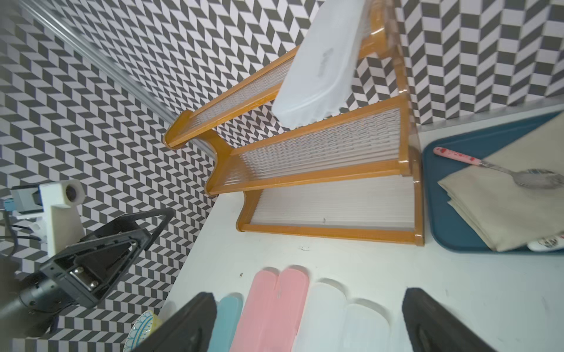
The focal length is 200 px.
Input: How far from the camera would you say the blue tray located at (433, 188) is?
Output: Approximately 36.6 centimeters
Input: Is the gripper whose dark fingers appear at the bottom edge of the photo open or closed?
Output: The gripper is open.
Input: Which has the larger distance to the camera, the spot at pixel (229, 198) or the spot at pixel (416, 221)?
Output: The spot at pixel (229, 198)
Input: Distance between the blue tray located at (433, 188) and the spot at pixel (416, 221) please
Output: Approximately 8.9 centimeters
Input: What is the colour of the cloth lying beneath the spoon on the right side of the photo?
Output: The cloth is beige.
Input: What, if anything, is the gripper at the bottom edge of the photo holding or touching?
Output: The gripper does not appear to be holding anything.
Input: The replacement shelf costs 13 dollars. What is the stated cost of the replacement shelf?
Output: 13 dollars
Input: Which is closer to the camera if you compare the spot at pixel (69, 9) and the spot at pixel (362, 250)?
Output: The spot at pixel (362, 250)
